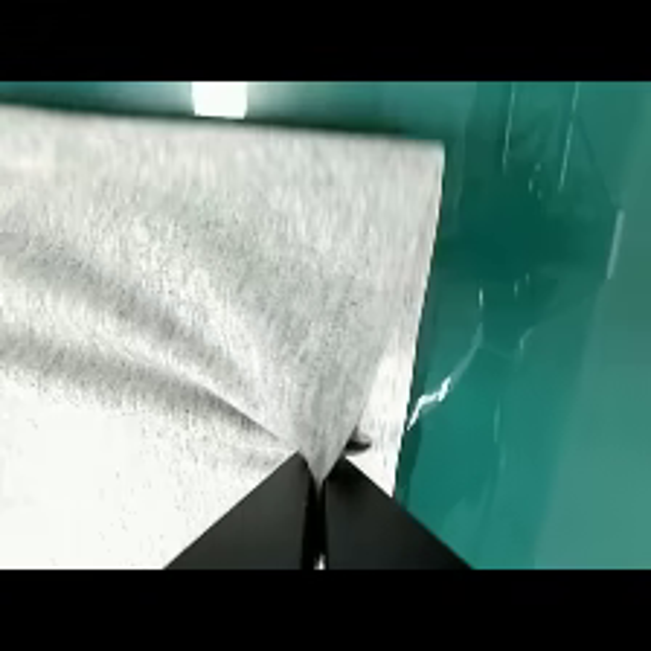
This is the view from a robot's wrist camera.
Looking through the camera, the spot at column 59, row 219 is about 22.6 centimetres away.
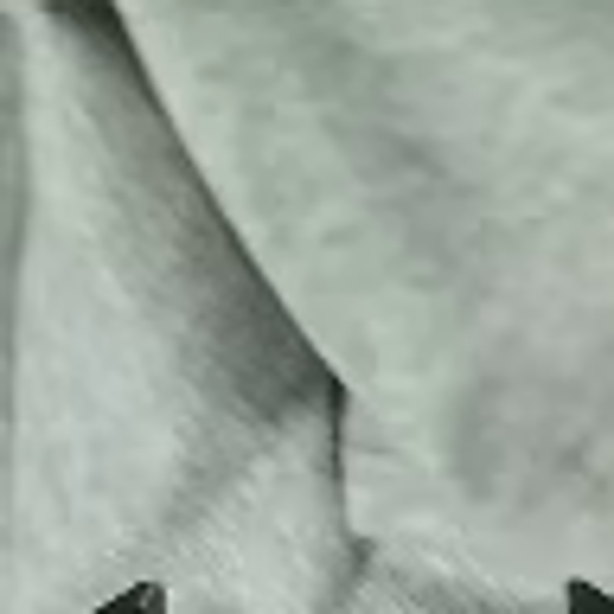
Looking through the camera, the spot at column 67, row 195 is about 31.4 centimetres away.
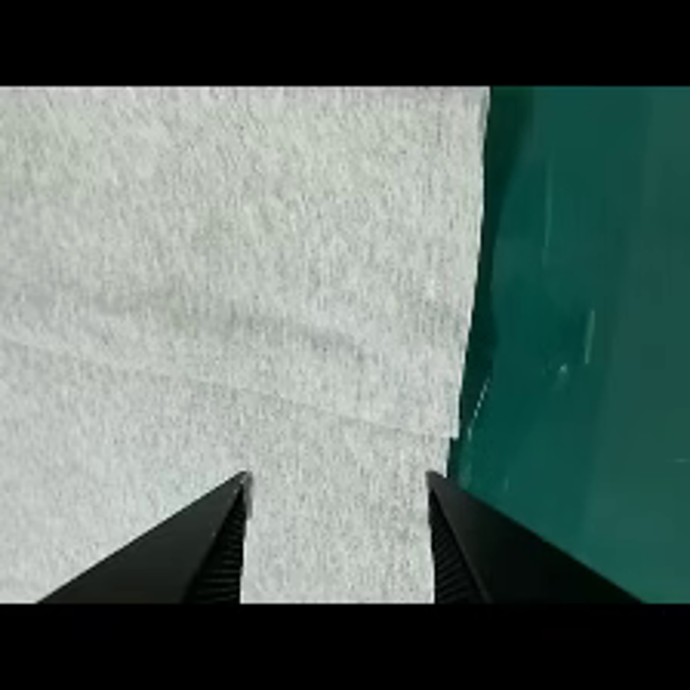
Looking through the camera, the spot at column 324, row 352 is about 28.3 centimetres away.
